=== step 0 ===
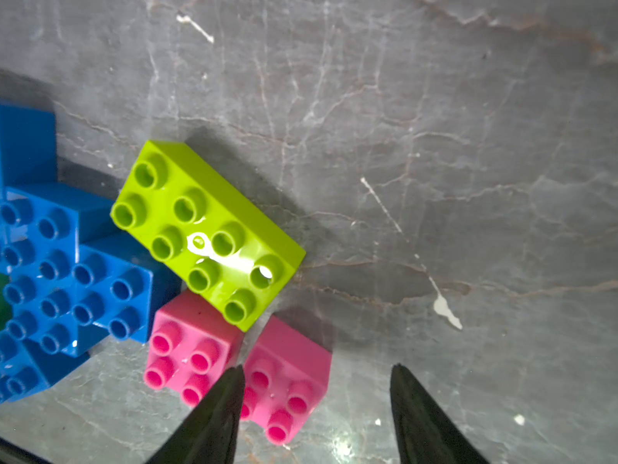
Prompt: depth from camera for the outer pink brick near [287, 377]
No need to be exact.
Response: About 10cm.

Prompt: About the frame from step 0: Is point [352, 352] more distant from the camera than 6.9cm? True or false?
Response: True.

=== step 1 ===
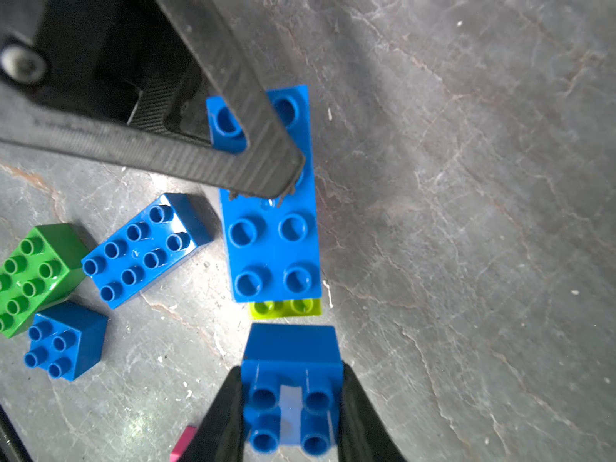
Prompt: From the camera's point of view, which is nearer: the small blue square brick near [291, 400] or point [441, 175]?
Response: The small blue square brick near [291, 400].

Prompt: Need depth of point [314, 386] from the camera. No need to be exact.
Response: About 8cm.

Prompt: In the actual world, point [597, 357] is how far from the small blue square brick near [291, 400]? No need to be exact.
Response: About 16cm.

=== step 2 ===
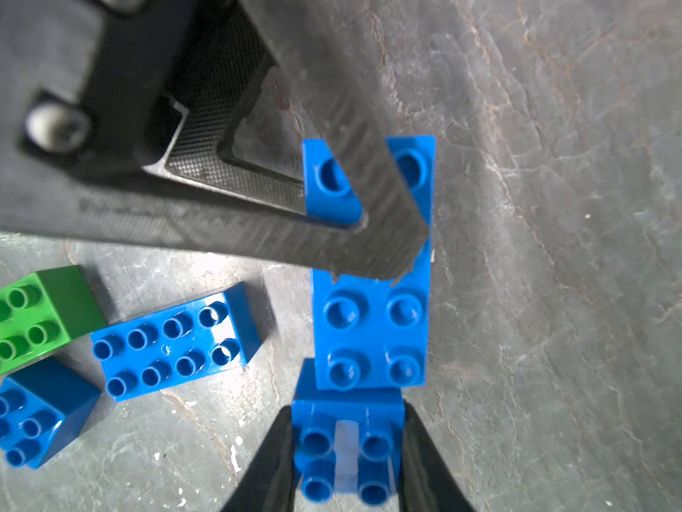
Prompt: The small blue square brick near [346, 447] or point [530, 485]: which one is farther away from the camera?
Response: Point [530, 485].

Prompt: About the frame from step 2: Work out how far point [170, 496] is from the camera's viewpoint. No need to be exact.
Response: About 16cm.

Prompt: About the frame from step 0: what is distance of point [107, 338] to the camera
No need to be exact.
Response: About 14cm.

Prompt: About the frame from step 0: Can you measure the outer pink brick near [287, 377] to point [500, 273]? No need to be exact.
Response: About 9cm.

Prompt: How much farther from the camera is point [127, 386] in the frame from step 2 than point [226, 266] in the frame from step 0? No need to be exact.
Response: 3cm.

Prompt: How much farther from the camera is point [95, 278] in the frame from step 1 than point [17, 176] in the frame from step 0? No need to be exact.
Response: 3cm.

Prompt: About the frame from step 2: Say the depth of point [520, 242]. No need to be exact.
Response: About 13cm.

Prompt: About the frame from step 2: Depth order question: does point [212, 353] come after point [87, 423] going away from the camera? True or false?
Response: False.

